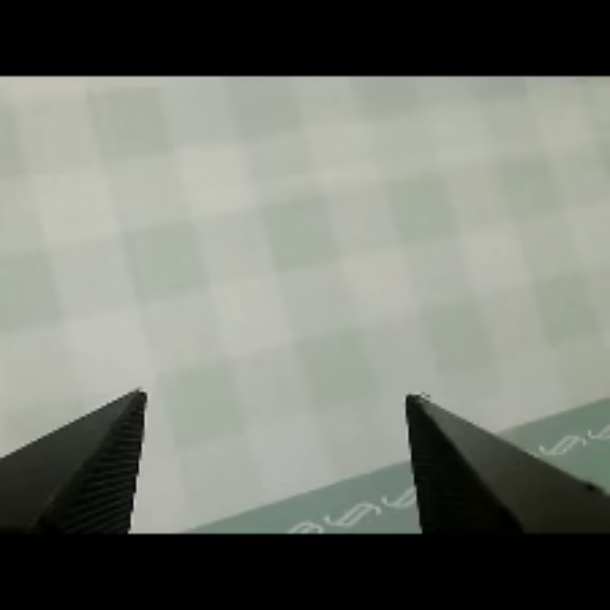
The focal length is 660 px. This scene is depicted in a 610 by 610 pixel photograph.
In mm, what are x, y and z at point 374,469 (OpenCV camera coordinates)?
(50, 86, 363)

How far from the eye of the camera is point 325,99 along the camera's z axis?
1.253 feet

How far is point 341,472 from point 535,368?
137 millimetres

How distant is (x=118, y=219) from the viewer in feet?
1.133

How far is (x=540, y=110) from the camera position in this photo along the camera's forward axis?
0.419 metres

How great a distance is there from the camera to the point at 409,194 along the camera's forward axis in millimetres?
389

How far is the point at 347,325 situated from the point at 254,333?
0.054 m

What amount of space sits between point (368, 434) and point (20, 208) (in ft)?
0.724

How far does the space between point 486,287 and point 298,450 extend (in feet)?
0.495

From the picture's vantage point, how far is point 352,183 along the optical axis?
1.248ft

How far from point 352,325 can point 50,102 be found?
0.661ft

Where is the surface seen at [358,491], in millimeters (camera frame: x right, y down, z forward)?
(41, 97, 360)

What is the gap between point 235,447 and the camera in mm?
346

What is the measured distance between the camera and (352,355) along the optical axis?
369mm

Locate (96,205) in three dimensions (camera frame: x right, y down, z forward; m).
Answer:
(-0.098, -0.058, 0.343)

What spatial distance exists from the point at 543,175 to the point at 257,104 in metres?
0.187

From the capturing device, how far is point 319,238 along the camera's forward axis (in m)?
0.372

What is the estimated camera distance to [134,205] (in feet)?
1.143
